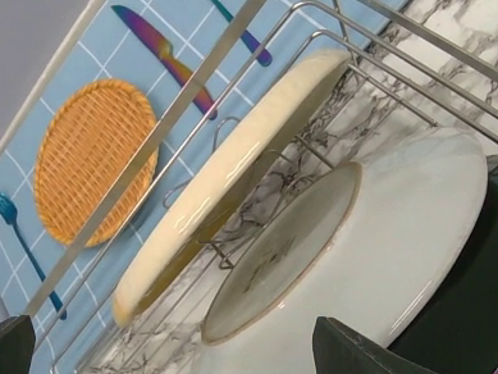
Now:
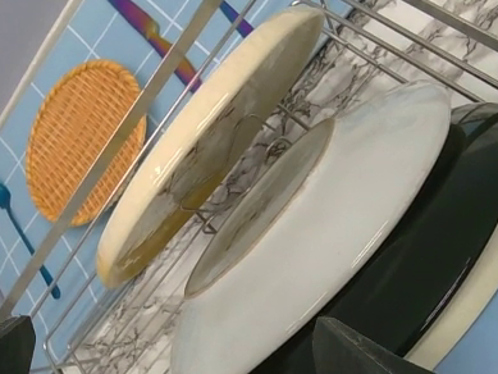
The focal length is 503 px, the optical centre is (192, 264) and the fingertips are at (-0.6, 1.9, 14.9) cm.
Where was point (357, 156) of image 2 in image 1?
[391, 211]
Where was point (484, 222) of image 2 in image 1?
out of view
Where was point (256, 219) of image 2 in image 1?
[278, 263]
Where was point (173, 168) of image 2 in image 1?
[200, 218]
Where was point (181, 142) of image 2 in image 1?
[209, 191]
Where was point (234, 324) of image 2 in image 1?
out of view
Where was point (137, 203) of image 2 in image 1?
[160, 254]
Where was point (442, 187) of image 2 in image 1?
[482, 249]
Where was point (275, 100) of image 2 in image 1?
[294, 132]
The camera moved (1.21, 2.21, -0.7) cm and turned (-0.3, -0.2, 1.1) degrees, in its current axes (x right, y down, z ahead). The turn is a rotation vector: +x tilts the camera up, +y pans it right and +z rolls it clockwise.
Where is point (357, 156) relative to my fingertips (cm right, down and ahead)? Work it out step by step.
In image 1: (391, 211)
Lens distortion: small
With the camera's turn undone = (391, 211) rotated by (0.3, 0.2, -1.1) degrees = (392, 204)
Disparity in y = 204 − 156 = 48 px
Pixels from centre = 204 − 264 = -60 px
Depth = (focal length × move down − pixels from centre × move ahead) ÷ disparity = (503 × 2.21 − (-60) × (-0.7)) ÷ 48 = (1111.63 − 42) ÷ 48 = 1069.63 ÷ 48 = 22.3 cm
Right of the camera = (x − centre x) × depth ÷ focal length = (357 − 192) × 22.3 ÷ 503 = 7.3 cm
Down from the camera = (y − centre y) × depth ÷ focal length = (156 − 264) × 22.3 ÷ 503 = -4.8 cm
Offset = (right, down, depth) − fingertips = (7.3, -4.8, 22.3) − (-0.6, 1.9, 14.9) = (7.9, -6.7, 7.4) cm
Between the fingers? no
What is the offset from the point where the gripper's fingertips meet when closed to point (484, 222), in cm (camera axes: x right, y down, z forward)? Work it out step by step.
In image 1: out of view, so can't triangulate
Depth by eye ≈ 16.8 cm
Right of the camera = (x − centre x) × depth ÷ focal length = (484 − 192) × 16.8 ÷ 503 = 9.8 cm
Down from the camera = (y − centre y) × depth ÷ focal length = (222 − 264) × 16.8 ÷ 503 = -1.4 cm
Offset = (right, down, depth) − fingertips = (9.8, -1.4, 16.8) − (-0.6, 1.9, 14.9) = (10.4, -3.3, 1.9) cm
Between the fingers? no
